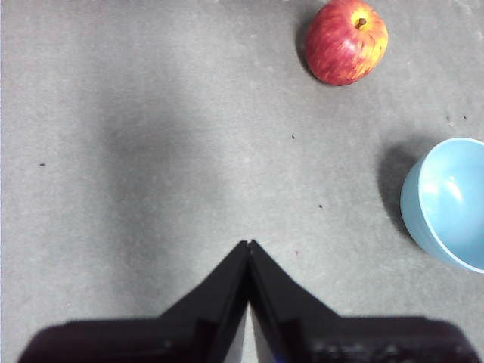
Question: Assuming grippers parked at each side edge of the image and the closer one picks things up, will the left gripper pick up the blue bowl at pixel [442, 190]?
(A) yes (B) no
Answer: (B)

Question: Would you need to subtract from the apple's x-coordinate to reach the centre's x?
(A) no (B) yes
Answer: (B)

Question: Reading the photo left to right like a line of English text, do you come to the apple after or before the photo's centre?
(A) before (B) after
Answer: (B)

